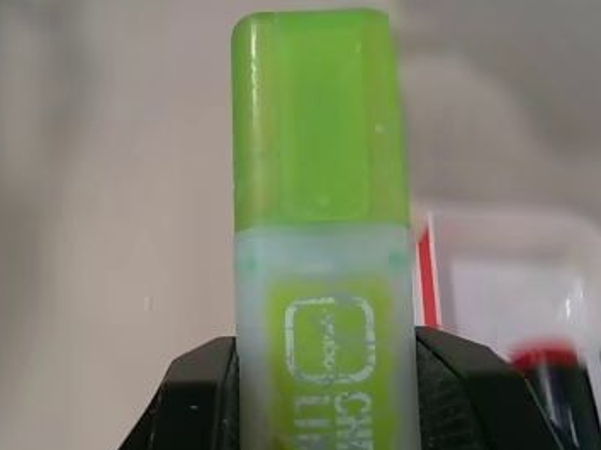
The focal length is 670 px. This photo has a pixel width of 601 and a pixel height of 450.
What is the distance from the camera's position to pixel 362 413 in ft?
0.271

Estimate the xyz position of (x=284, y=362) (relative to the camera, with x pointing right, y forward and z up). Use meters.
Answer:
(-0.002, 0.084, -0.018)

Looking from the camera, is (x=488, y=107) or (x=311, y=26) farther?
(x=488, y=107)

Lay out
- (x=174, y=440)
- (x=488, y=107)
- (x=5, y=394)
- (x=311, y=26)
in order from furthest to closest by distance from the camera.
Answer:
(x=488, y=107) > (x=5, y=394) > (x=311, y=26) > (x=174, y=440)

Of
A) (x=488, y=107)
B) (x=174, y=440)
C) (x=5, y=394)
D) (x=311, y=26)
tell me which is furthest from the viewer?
(x=488, y=107)

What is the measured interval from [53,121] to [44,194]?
2.9cm

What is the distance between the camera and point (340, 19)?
103 millimetres

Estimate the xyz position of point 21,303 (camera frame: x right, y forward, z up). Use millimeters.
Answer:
(-80, 185, -22)

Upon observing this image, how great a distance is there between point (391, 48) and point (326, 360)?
0.161 ft

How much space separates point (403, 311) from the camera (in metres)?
0.089

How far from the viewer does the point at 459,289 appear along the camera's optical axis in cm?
19.5

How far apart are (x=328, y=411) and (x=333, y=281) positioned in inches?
0.67

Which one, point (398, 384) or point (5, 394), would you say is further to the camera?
point (5, 394)

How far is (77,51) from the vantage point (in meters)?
0.237

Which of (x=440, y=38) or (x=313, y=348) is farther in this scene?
(x=440, y=38)

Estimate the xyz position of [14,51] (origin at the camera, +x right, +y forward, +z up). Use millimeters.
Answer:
(-101, 236, 61)

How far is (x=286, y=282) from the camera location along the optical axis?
8.8 cm

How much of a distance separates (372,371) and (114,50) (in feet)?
0.620

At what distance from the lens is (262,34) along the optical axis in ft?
0.336

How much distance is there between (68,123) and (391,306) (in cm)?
16.6

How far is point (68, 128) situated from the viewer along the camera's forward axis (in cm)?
22.0

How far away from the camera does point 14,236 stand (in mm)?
196
